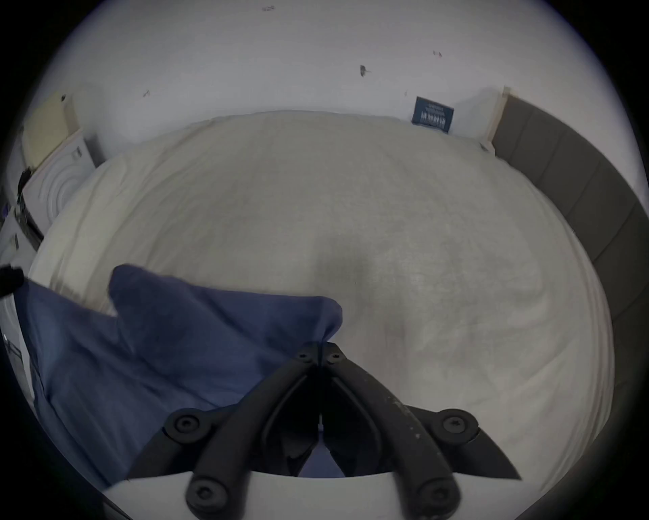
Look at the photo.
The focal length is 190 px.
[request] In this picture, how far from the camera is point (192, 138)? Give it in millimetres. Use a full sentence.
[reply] The estimated depth of point (192, 138) from the camera is 353 millimetres.
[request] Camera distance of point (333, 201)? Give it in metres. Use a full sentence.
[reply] Measured from the camera, point (333, 201) is 0.184 metres away.
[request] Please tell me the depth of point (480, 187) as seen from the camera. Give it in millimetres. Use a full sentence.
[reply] In this image, the depth of point (480, 187) is roughly 245 millimetres.
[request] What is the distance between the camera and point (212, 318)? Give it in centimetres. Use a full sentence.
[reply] The distance between the lens and point (212, 318) is 11.0 centimetres.
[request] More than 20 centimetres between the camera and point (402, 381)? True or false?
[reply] false
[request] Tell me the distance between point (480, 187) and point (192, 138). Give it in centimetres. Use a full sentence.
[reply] Going straight from point (480, 187) to point (192, 138) covers 65.1 centimetres.
